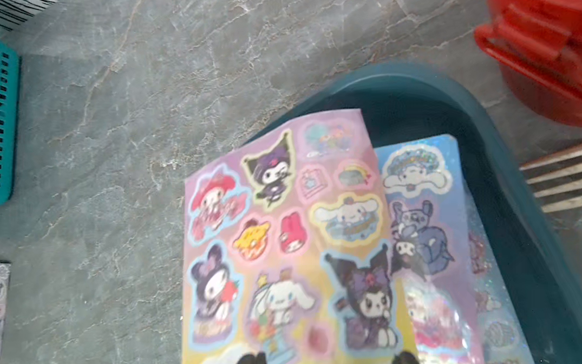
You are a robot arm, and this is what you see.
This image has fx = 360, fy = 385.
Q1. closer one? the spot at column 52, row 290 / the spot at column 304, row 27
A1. the spot at column 304, row 27

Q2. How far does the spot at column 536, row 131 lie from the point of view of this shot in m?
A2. ~0.172 meters

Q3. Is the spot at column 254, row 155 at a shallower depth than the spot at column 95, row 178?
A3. yep

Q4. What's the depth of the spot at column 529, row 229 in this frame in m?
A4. ~0.117 meters

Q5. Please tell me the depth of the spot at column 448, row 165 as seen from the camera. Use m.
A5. ~0.136 meters

